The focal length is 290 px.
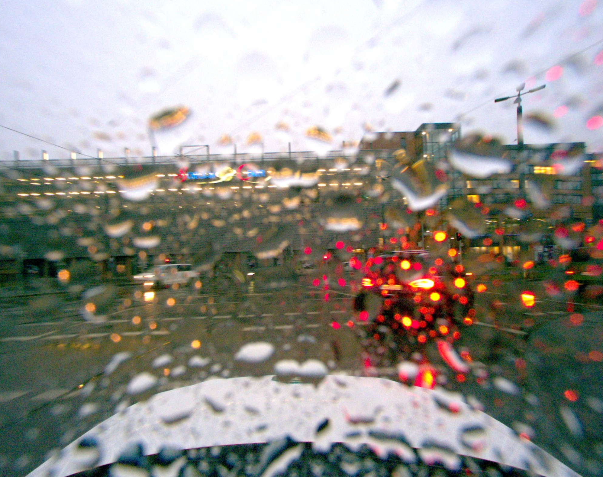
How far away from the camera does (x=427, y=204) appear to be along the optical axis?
73.6 feet

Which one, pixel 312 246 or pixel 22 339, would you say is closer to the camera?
pixel 22 339

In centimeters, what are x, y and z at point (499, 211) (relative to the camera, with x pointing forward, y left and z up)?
(6507, -4218, 549)

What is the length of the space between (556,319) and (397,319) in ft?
14.3

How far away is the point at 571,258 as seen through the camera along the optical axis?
13619mm

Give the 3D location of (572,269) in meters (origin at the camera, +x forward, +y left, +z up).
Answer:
(13.30, -11.91, -1.37)

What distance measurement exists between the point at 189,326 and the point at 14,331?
3828 millimetres

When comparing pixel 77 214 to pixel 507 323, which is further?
pixel 77 214

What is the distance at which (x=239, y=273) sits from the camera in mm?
56016

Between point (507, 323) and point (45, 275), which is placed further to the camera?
point (45, 275)

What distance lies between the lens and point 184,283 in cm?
2408

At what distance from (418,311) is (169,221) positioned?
5734 cm

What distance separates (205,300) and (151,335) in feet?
18.9

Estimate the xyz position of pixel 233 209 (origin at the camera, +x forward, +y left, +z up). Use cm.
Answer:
(5665, 1314, 537)

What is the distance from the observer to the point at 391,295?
659 cm

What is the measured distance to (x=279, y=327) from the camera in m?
6.95

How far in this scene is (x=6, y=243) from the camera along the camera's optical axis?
2137 inches

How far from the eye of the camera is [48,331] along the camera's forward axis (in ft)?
21.3

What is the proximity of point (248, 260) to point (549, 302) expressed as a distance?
164ft

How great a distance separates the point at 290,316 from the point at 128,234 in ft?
189

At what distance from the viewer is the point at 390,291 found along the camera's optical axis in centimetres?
665

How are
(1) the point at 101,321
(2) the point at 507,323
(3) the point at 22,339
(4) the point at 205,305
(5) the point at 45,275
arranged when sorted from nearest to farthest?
(3) the point at 22,339 < (2) the point at 507,323 < (1) the point at 101,321 < (4) the point at 205,305 < (5) the point at 45,275

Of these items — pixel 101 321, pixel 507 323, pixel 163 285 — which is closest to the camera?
pixel 507 323
